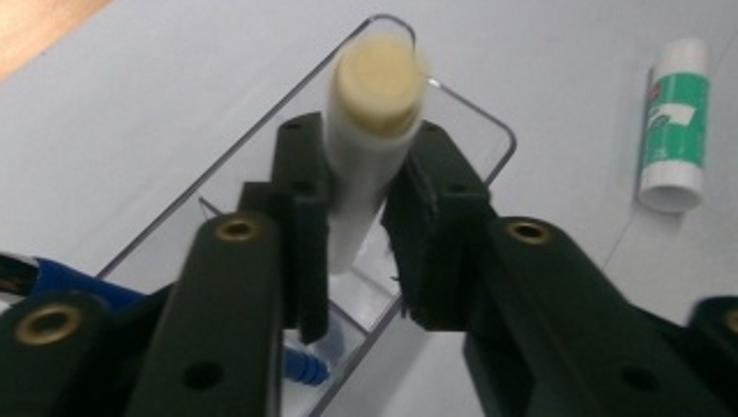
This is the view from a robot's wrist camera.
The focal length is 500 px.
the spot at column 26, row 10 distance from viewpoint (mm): 292
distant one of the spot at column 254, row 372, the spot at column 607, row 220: spot at column 607, row 220
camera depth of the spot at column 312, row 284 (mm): 84
